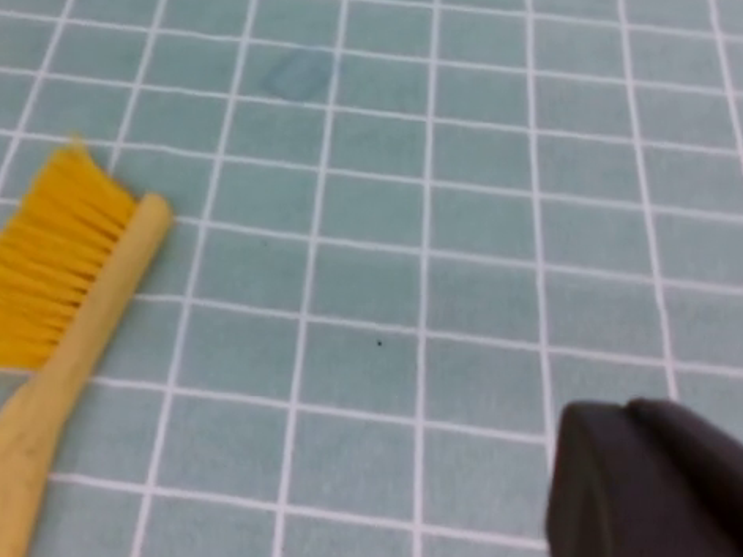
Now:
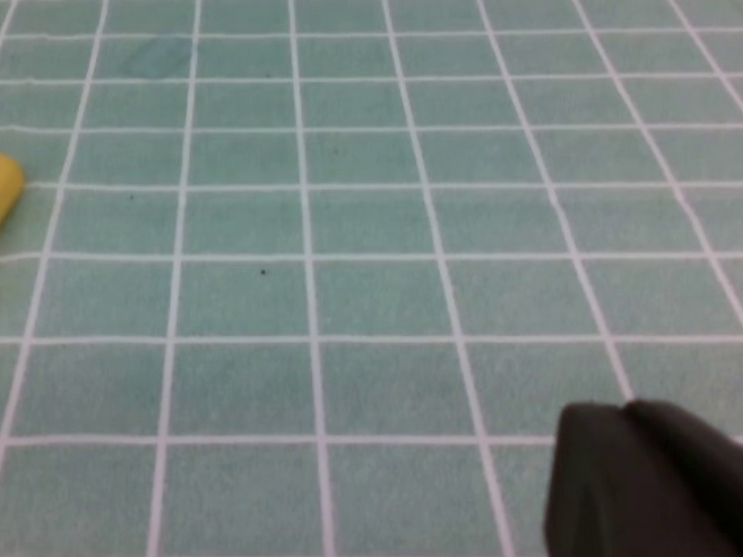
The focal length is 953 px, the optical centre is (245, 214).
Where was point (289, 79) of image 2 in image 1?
[423, 117]
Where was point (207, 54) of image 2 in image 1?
[347, 75]
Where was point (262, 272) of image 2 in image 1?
[379, 343]
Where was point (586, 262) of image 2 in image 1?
[678, 375]
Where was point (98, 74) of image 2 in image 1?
[242, 89]
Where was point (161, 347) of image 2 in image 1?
[285, 412]
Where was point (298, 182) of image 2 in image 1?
[421, 244]
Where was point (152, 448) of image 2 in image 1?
[272, 516]
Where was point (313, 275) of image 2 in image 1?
[424, 354]
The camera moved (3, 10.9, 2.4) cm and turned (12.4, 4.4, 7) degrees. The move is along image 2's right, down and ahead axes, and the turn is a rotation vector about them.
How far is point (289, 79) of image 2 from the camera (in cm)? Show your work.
Same point in image 1: (423, 117)
Lens distortion: small
With the camera's turn undone = (423, 117) rotated by (-12.4, -4.4, -7) degrees = (348, 307)
Disparity in y = 307 − 79 = 228 px
Pixels from centre = 307 − 214 = 93 px
Depth = (focal length × move down − pixels from centre × move ahead) / disparity = (953 × 10.9 − 93 × 2.4) / 228 = (10387.7 − 223.2) / 228 = 10164.5 / 228 = 44.6 cm
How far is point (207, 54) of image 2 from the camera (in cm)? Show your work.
Same point in image 1: (347, 75)
Lens distortion: small
With the camera's turn undone = (347, 75) rotated by (-12.4, -4.4, -7) degrees = (268, 275)
Disparity in y = 275 − 54 = 221 px
Pixels from centre = 275 − 214 = 61 px
Depth = (focal length × move down − pixels from centre × move ahead) / disparity = (953 × 10.9 − 61 × 2.4) / 221 = (10387.7 − 146.4) / 221 = 10241.3 / 221 = 46.3 cm
